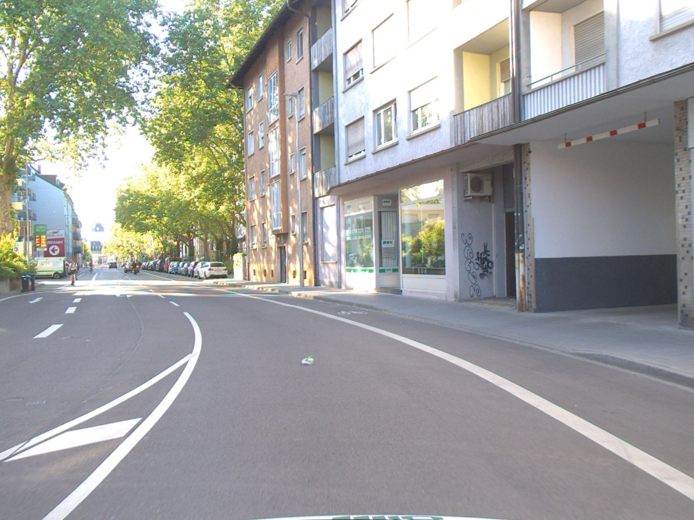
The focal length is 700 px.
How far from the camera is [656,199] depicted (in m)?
17.3

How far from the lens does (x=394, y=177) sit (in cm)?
2370

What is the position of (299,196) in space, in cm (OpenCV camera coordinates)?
(-219, -281, 3258)

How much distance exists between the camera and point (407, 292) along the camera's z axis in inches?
888

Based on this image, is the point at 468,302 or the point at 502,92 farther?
the point at 502,92

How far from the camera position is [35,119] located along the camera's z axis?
1722 inches

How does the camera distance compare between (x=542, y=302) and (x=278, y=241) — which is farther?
(x=278, y=241)

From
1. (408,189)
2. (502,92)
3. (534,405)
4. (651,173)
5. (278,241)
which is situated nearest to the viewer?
(534,405)

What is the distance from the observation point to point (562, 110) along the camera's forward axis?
1323 centimetres

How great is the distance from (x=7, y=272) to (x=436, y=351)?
123 ft

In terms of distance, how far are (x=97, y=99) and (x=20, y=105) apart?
35.6ft

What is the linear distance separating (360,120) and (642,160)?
1224 cm

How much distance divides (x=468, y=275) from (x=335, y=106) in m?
12.3

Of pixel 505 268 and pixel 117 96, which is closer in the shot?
pixel 505 268

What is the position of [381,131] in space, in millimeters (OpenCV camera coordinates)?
(1256, -4474, 25488)

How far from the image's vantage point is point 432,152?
21.1 metres

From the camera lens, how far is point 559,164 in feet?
53.8

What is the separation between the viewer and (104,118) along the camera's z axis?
5085cm

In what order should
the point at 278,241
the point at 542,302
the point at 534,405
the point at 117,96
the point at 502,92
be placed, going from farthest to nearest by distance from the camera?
the point at 117,96 → the point at 278,241 → the point at 502,92 → the point at 542,302 → the point at 534,405

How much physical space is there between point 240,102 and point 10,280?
2264cm

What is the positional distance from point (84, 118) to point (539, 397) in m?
51.5

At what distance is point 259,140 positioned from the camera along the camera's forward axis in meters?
42.8

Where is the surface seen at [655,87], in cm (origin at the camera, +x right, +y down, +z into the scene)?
(505, -269, 1142)
